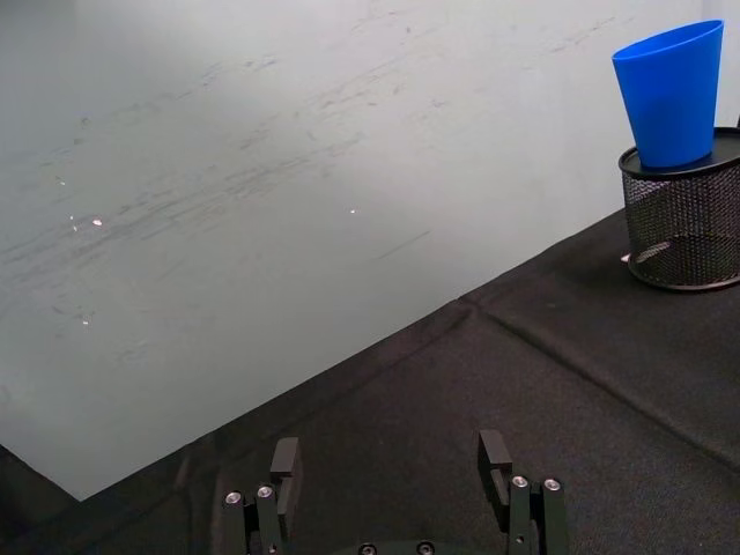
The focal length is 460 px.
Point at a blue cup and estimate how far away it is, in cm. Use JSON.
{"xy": [668, 69], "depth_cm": 28.7}
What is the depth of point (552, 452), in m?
0.269
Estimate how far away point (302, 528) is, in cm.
28.7
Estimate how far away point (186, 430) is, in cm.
72.5
